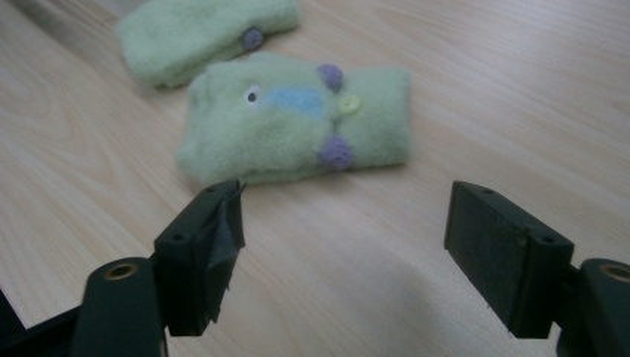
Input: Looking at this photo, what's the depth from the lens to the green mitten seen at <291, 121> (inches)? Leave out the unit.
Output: 5.8
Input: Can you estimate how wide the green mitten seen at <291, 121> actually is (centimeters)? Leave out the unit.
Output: 6.2
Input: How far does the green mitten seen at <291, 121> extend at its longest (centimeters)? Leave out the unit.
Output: 11.3
